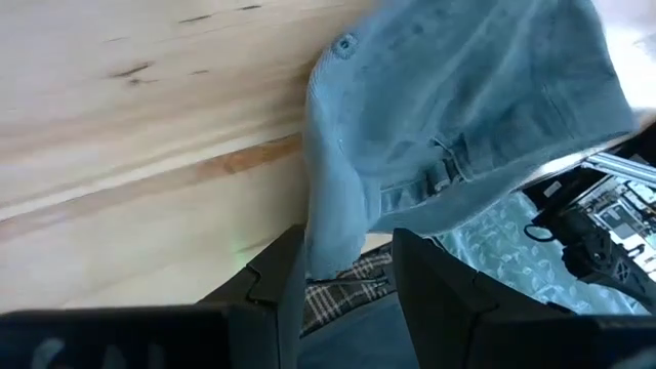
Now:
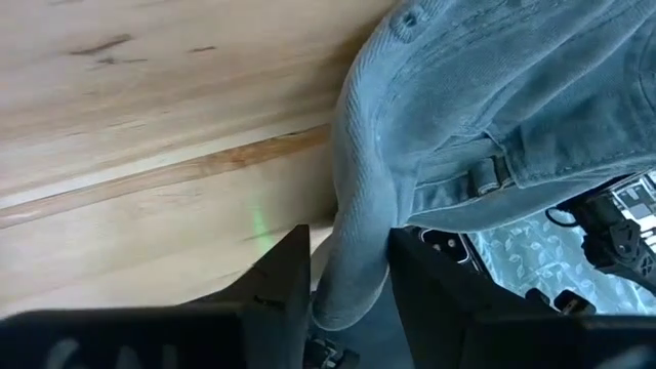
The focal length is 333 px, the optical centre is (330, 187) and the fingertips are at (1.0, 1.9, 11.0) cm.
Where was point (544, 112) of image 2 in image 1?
[479, 120]
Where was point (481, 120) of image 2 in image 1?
[426, 127]
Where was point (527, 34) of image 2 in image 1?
[436, 53]
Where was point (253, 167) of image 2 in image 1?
[241, 174]
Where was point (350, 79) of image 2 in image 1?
[310, 90]
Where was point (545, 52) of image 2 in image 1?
[457, 66]
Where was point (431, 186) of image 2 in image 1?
[396, 189]
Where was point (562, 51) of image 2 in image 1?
[471, 66]
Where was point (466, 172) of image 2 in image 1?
[425, 175]
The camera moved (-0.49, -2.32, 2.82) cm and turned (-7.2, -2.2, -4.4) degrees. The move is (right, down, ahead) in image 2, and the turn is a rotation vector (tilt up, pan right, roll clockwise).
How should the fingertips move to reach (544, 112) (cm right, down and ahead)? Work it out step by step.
Match in image 1: (479, 120)
Lens distortion: small
Corrected for the turn = (479, 120) rotated by (7.2, 2.2, 4.4) degrees = (506, 86)
Disparity in x = 506 - 544 = -38 px
Pixels from centre = 506 - 330 = 176 px
Depth = (focal length * move right - pixels from centre * move ahead) / disparity = (333 * (-0.49) - 176 * 2.82) / (-38) = (-163.17 - 496.32) / (-38) = -659.49 / (-38) = 17.4 cm
Right of the camera: about 11.4 cm
Down from the camera: about -4.0 cm
From the fingertips = (right, down, depth) - fingertips = (11.4, -4.0, 17.4) - (1.0, 1.9, 11.0) = (10.4, -5.9, 6.4) cm
If I closed now, would that point be between the fingertips? no
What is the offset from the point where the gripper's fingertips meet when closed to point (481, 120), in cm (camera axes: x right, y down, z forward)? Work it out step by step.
Match in image 1: (426, 127)
Lens distortion: small
Corrected for the turn = (426, 127) rotated by (7.2, 2.2, 4.4) degrees = (449, 90)
Disparity in x = 449 - 481 = -32 px
Pixels from centre = 449 - 330 = 119 px
Depth = (focal length * move right - pixels from centre * move ahead) / disparity = (333 * (-0.49) - 119 * 2.82) / (-32) = (-163.17 - 335.58) / (-32) = -498.75 / (-32) = 15.6 cm
Right of the camera = (x - centre x) * depth / focal length = (481 - 330) * 15.6 / 333 = 7.1 cm
Down from the camera = (y - centre y) * depth / focal length = (120 - 187) * 15.6 / 333 = -3.1 cm
From the fingertips = (right, down, depth) - fingertips = (7.1, -3.1, 15.6) - (1.0, 1.9, 11.0) = (6.1, -5.0, 4.6) cm
If I closed now, would that point be between the fingertips? no
